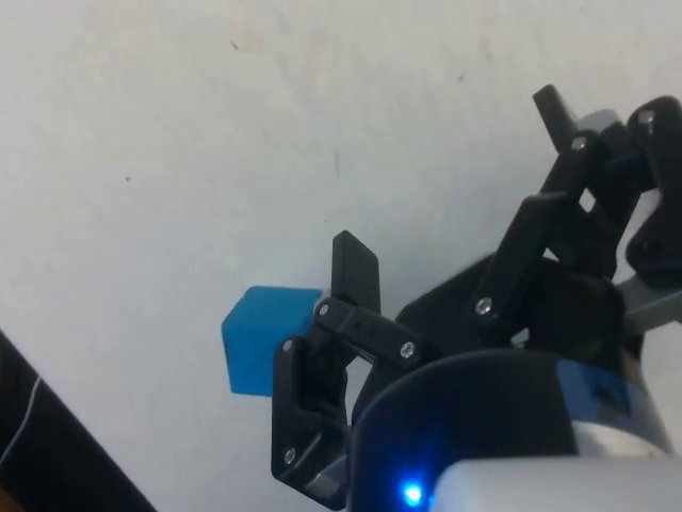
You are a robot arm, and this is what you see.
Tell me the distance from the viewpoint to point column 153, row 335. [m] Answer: 0.459 m
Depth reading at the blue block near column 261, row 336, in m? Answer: 0.372 m
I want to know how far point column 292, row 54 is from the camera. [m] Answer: 0.350 m
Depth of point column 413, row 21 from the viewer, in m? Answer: 0.328 m
